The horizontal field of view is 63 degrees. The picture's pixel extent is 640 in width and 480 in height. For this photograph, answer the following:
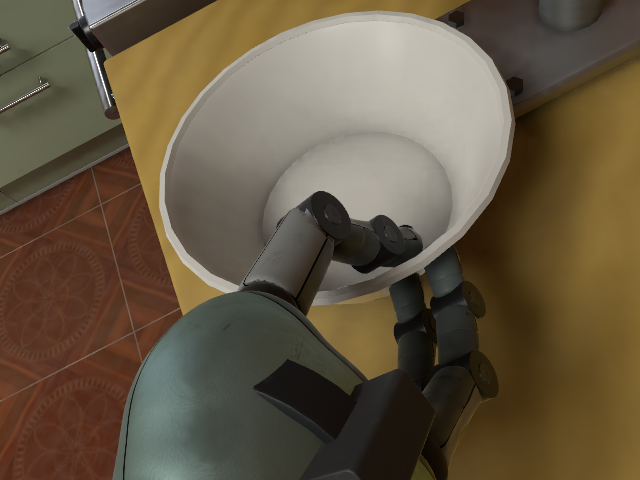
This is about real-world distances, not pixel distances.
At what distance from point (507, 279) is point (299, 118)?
0.518 ft

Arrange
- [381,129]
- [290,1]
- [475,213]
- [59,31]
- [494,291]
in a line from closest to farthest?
[475,213] → [494,291] → [381,129] → [290,1] → [59,31]

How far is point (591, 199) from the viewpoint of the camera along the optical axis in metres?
0.307

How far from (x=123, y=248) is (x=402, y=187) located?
132.3 cm

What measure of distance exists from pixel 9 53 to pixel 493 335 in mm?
1285

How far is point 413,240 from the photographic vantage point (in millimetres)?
219

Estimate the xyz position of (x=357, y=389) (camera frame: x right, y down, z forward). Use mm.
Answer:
(9, 36, 123)

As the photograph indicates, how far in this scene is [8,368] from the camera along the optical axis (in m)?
1.403

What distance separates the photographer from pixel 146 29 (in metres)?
0.500

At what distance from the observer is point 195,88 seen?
16.64 inches

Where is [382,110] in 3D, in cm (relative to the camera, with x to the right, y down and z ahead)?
(3.8, -7.8, 31.3)

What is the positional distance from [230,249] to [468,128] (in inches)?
5.40

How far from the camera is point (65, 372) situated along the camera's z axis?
1356mm

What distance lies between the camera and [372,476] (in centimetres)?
9.6

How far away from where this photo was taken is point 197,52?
439 millimetres

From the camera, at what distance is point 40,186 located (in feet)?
5.293

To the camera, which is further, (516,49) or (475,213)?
(516,49)

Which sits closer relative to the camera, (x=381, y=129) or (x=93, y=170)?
(x=381, y=129)

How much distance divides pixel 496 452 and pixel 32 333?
1.469 m

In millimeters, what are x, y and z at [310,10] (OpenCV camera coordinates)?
(-8, -189, 427)

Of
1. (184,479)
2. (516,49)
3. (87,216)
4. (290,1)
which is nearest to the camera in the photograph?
(184,479)

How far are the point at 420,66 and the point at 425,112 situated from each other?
26mm

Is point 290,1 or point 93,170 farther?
point 93,170
